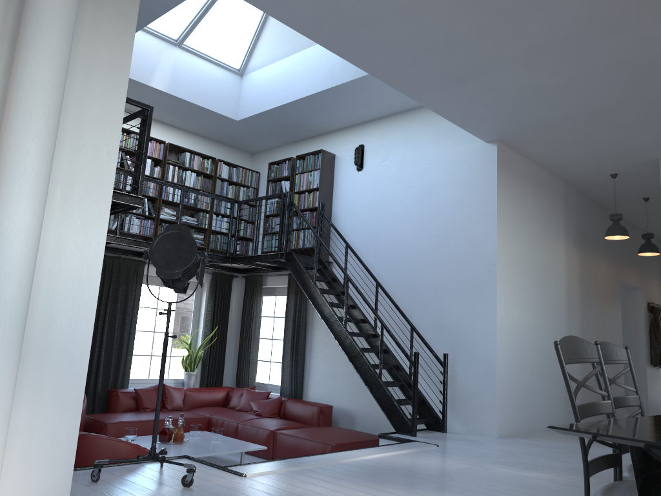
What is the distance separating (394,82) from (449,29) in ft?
3.34

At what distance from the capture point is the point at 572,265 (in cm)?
802

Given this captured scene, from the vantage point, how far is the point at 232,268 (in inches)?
369

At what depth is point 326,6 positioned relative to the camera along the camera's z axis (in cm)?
424

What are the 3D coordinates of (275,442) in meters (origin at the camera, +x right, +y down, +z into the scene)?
(-0.65, 2.56, 6.73)

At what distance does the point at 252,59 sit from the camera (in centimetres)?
832

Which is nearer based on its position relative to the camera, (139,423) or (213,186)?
(139,423)

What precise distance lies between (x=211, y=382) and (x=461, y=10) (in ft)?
22.0

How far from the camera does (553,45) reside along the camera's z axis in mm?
4583

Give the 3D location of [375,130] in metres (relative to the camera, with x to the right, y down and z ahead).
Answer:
(0.63, -1.34, 8.08)

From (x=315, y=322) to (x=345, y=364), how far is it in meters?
0.81

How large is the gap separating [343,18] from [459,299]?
11.9 ft

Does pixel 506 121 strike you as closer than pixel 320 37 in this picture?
No

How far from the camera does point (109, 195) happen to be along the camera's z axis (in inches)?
125

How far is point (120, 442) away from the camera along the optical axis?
12.7 ft

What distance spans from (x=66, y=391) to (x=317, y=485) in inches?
63.5

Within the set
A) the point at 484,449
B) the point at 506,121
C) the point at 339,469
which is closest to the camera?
the point at 339,469

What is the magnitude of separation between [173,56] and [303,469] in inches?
230

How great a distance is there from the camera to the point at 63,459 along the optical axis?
2.88 m

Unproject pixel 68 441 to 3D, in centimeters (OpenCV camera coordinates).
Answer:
(-133, 110, 290)

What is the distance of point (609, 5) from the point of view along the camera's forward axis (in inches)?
158

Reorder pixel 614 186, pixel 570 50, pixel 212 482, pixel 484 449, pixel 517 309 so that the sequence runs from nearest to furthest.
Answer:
pixel 212 482, pixel 570 50, pixel 484 449, pixel 517 309, pixel 614 186

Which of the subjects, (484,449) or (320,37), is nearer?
(320,37)
